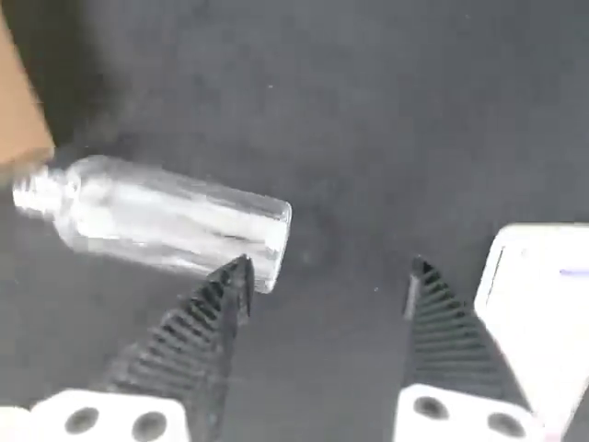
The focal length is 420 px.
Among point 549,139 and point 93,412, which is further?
point 549,139

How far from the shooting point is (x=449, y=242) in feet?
0.668

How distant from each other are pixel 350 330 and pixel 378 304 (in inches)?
0.84

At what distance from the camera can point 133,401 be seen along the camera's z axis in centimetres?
7.6

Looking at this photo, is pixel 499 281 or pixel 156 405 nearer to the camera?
pixel 156 405

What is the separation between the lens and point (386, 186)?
193 mm

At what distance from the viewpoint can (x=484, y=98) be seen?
17.9cm

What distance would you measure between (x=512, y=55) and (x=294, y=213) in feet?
0.372

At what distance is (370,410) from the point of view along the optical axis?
244 mm

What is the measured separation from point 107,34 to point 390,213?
0.472ft

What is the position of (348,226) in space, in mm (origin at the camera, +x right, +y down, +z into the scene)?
(29, 6, 200)

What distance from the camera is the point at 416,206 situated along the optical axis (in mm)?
197

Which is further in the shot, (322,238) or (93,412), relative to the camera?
(322,238)

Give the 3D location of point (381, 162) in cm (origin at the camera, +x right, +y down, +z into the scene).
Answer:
(4.2, -2.3, 18.9)

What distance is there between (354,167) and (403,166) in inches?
0.87

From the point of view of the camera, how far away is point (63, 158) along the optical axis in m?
0.187

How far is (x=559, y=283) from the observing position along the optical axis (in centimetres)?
21.1

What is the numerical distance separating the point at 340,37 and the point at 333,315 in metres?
0.134

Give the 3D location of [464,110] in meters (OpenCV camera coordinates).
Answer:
(0.075, -0.044, 0.180)

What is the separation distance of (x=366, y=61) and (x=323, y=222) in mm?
74

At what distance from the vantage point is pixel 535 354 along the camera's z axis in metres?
0.227
